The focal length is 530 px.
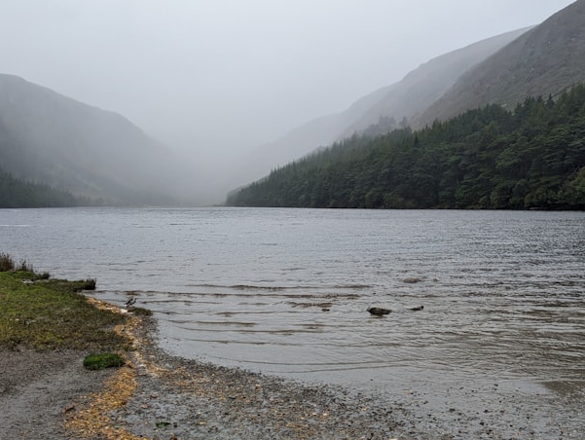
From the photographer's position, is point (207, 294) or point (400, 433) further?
point (207, 294)

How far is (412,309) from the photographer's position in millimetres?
25156

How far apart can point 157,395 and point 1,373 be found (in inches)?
197

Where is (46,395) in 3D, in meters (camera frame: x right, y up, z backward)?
(-6.21, -4.44, -12.59)

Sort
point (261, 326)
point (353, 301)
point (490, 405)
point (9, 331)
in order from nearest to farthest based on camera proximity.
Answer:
point (490, 405)
point (9, 331)
point (261, 326)
point (353, 301)

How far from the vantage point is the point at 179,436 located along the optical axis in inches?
412

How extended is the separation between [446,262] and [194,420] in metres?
35.0

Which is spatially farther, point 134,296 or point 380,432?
point 134,296

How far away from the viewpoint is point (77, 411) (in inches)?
456

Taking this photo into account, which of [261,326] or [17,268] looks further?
[17,268]

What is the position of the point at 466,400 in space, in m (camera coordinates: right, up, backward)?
(4.34, -4.58, -13.43)

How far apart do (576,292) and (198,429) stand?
25.5 meters

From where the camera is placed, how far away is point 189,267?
4155cm

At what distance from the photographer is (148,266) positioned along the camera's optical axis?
139 feet

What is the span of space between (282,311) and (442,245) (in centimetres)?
3551

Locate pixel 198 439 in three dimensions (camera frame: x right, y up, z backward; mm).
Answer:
(-1937, -4492, -10387)

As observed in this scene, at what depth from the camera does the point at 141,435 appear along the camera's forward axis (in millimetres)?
10364

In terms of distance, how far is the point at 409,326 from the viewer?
21715 mm

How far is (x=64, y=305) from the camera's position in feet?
77.3

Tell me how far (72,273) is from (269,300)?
18249mm

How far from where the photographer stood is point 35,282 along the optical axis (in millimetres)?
29748

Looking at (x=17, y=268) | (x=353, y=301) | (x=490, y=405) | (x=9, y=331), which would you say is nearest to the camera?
(x=490, y=405)

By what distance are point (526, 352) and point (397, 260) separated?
88.7ft
